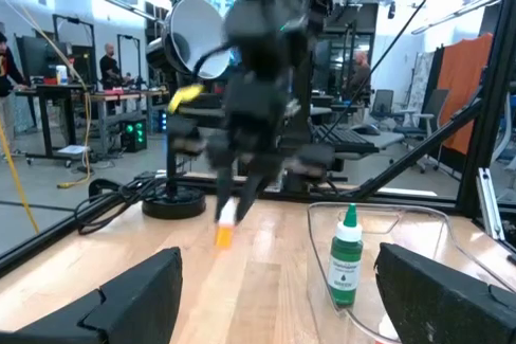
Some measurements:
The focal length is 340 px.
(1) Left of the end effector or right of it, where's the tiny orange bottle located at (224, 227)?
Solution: left
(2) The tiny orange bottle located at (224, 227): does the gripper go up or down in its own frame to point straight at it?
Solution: down
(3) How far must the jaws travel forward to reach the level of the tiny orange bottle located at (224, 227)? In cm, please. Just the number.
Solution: 22.2
